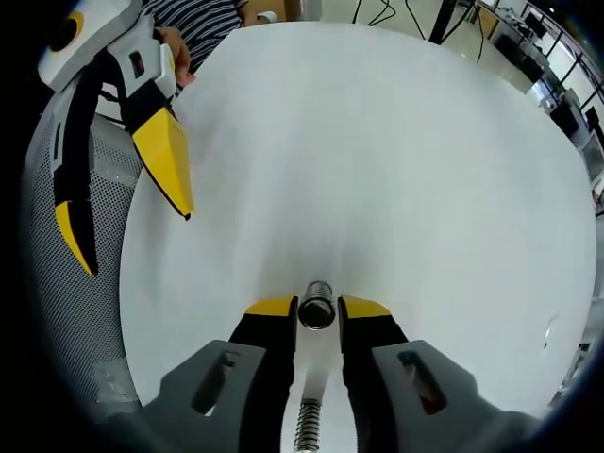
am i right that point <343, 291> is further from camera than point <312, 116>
No.

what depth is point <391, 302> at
12.1 centimeters.

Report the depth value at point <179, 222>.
14.4 centimeters.

